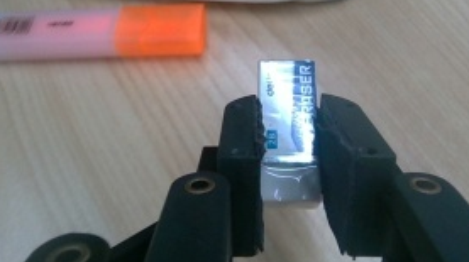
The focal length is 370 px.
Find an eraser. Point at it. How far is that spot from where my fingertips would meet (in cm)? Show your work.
Where the fingertips would meet: pixel (285, 125), depth ≈ 11.2 cm
Eraser: pixel (288, 131), depth ≈ 9.3 cm
Ahead = object depth − fingertip depth = 9.3 − 11.2 = -1.9 cm
Right of the fingertips ≈ -0.1 cm
Down from the fingertips ≈ 0.0 cm
Distance = √(ahead² + right² + down²) = √((-1.9)² + (-0.1)² + 0.0²) = 1.9 cm
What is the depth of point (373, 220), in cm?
7.6
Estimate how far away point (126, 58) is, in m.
0.178
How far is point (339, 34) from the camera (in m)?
0.178
